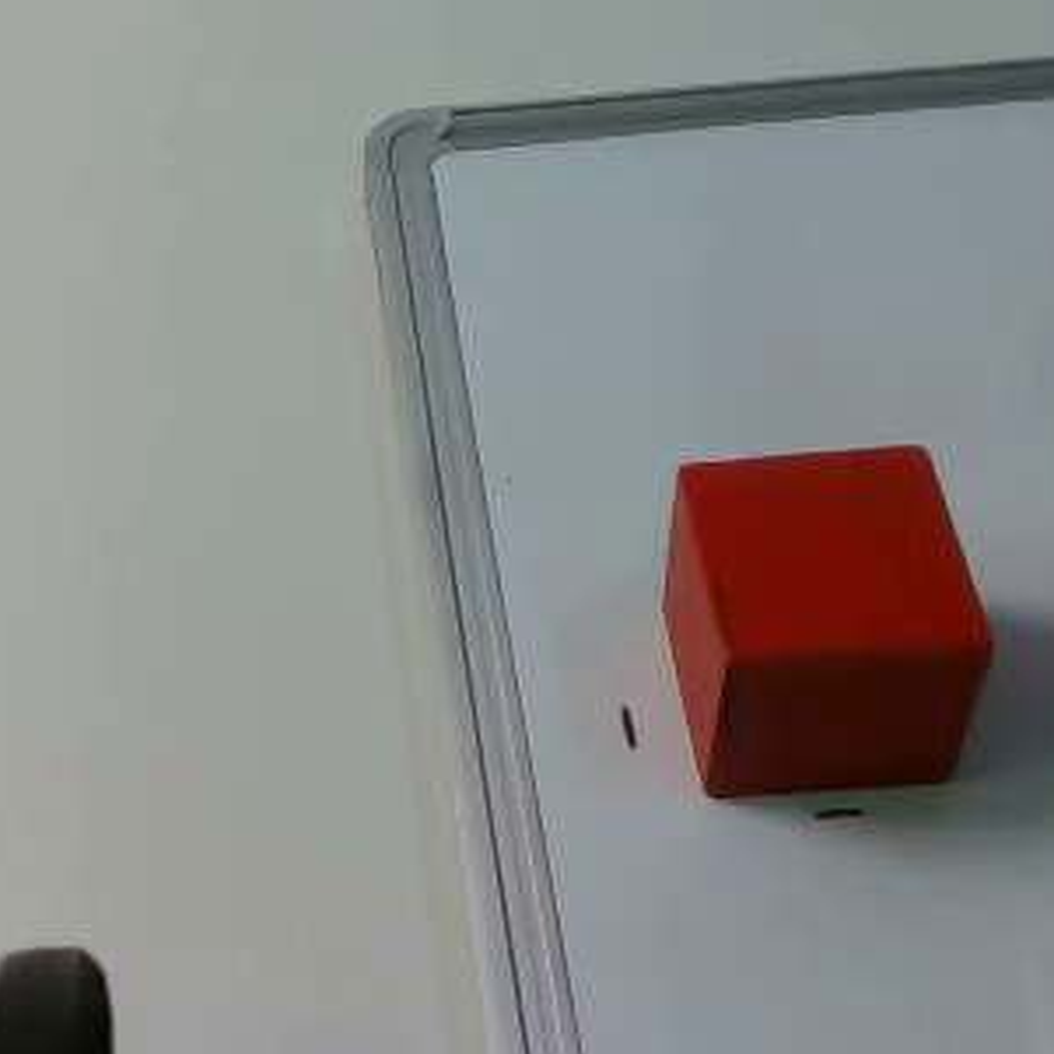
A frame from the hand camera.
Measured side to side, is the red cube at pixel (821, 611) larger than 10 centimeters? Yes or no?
No.
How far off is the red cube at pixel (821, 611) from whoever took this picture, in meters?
0.410 meters.
